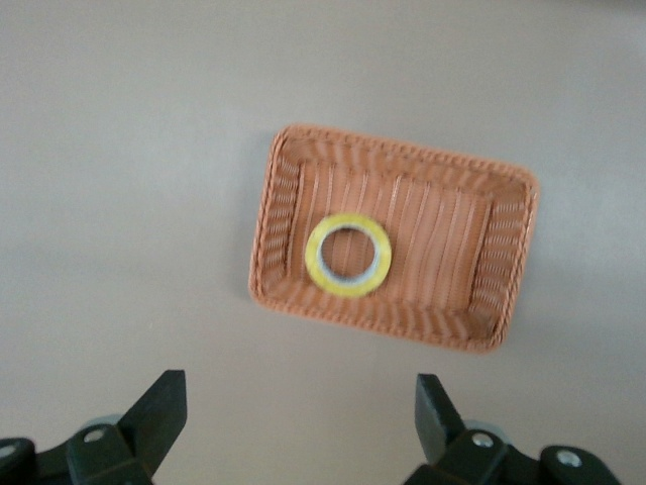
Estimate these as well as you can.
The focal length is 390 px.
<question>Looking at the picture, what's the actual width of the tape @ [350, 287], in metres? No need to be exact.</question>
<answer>0.12</answer>
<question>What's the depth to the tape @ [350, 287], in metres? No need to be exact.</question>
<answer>0.55</answer>
